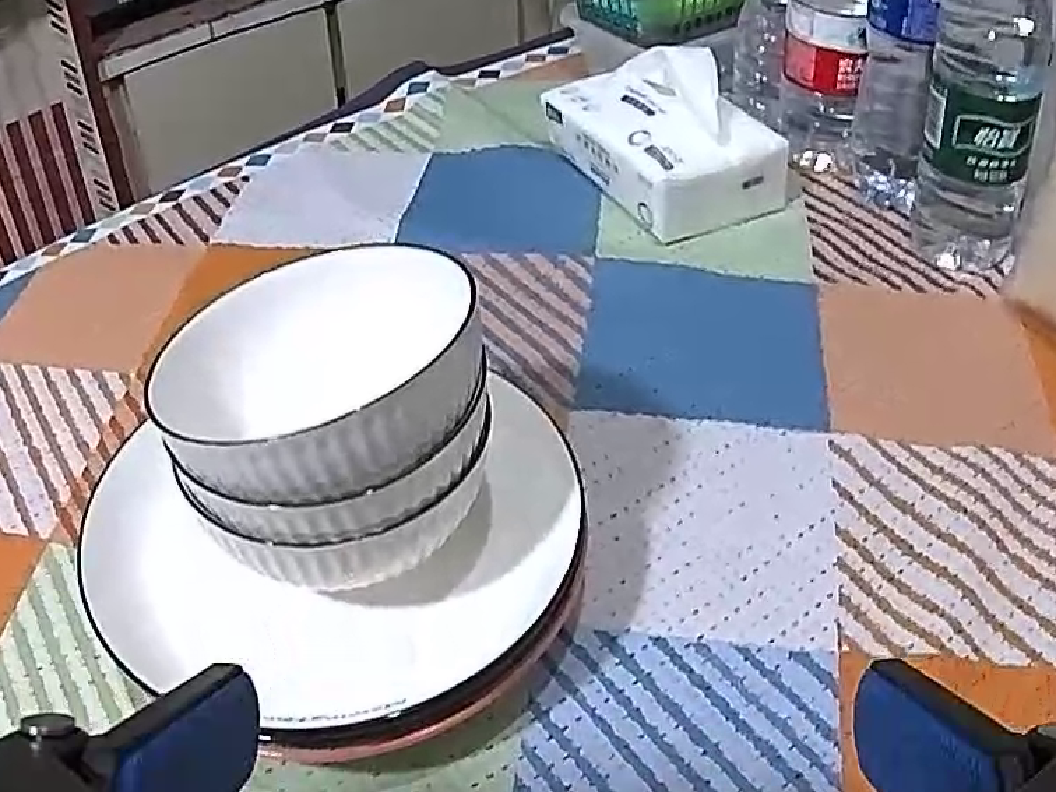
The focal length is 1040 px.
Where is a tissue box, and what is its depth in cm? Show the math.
Location: (662, 159)
Edge pixels: (611, 199), (726, 99)
Size in pixels = sqrt((726 - 611)^2 + (199 - 99)^2) = 152 px
True size ≈ 9.1 cm
Depth = focal length * true size / size in pixels = 1040 * 9.1 / 152 = 62.3 cm
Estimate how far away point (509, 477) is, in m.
0.426
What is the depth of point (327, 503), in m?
0.320
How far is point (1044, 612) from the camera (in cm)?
40.3
